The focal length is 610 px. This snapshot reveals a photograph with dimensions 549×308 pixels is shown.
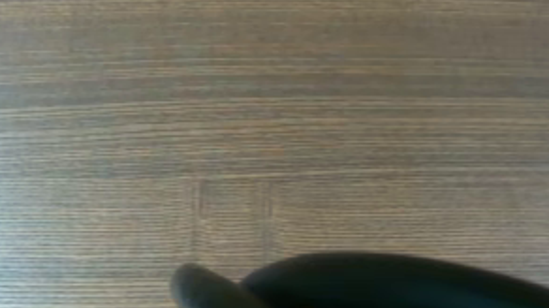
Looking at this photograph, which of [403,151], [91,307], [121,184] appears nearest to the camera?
[91,307]

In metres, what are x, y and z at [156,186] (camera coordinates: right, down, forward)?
(-0.062, 0.017, 0.315)

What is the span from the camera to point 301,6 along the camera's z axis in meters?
0.362

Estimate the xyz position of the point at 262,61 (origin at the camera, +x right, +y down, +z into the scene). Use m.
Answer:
(-0.008, -0.053, 0.347)

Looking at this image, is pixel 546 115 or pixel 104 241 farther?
pixel 546 115

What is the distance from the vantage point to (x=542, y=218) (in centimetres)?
33.8

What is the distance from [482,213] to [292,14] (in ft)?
0.503

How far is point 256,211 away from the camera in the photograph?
0.318m

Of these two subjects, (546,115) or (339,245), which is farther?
(546,115)

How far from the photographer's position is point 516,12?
38.0cm

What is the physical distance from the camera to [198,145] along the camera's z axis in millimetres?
325

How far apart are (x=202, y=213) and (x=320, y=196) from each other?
6.3 centimetres

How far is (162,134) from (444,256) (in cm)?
16.0

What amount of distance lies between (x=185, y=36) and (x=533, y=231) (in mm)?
217

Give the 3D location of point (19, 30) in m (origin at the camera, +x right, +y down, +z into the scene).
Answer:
(-0.145, -0.070, 0.333)

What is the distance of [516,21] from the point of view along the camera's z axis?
1.239ft

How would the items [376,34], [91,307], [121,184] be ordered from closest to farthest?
[91,307], [121,184], [376,34]

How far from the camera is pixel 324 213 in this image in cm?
32.3

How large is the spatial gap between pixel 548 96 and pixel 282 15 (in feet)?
0.525

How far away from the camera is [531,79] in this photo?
365 mm

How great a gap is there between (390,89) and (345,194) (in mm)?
69

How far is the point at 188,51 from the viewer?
34.2 centimetres
